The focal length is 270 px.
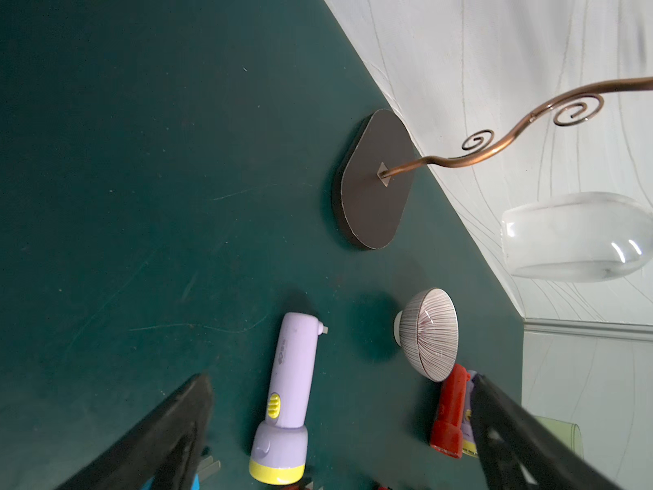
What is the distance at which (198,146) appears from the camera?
0.797 ft

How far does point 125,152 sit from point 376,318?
31.1 centimetres

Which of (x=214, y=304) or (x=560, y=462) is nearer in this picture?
(x=560, y=462)

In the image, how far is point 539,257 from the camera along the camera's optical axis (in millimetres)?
221

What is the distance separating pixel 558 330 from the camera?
0.761 metres

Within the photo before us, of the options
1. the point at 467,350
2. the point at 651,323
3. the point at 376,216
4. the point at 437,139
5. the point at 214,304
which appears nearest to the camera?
the point at 214,304

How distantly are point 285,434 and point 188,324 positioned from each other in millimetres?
113

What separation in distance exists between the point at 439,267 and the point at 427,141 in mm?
216

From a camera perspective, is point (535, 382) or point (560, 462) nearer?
point (560, 462)

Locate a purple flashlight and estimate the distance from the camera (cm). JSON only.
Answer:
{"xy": [292, 390], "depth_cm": 23.9}

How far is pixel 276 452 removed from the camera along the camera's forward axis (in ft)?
0.719

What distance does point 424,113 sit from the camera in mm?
445

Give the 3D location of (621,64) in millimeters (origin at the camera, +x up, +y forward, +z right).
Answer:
(201, 301, 352)

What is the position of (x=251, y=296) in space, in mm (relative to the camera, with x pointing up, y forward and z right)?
(-44, 260, -68)

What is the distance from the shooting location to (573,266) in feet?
0.677

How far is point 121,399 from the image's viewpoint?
0.194 m

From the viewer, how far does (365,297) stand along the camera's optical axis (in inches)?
14.18

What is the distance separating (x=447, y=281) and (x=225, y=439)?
16.80 inches
